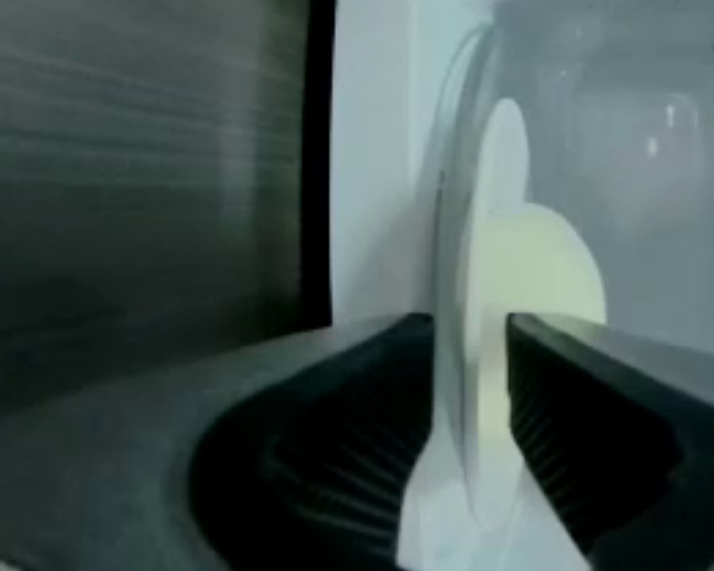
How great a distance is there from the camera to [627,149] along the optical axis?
27.5cm

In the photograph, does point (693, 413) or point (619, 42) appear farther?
point (619, 42)

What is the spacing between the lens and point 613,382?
7.0cm

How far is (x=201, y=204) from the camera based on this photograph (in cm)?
11.5

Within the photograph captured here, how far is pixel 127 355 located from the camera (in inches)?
4.16

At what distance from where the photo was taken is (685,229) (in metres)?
0.271

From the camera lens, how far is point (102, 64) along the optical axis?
0.082m

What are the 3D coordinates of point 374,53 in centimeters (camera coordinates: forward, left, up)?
(11.3, -0.3, 6.9)

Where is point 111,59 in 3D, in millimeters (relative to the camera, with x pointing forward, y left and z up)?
(83, 59, 45)

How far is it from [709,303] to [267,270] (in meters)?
0.339

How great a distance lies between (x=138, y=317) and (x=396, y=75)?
9.5 centimetres

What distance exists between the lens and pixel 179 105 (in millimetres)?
101

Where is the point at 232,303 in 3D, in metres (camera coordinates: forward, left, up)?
(0.131, 0.037, -0.006)

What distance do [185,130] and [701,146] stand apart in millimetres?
353

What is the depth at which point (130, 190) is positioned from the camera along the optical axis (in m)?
0.097

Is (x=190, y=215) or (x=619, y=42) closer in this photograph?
(x=190, y=215)

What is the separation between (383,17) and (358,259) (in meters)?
0.076

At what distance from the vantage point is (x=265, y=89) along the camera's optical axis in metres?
0.123

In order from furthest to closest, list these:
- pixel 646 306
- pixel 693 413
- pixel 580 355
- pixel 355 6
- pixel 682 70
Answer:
pixel 646 306
pixel 682 70
pixel 355 6
pixel 580 355
pixel 693 413

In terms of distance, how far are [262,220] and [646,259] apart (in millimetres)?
307

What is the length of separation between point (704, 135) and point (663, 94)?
1.97 inches

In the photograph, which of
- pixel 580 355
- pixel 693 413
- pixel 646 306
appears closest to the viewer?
pixel 693 413
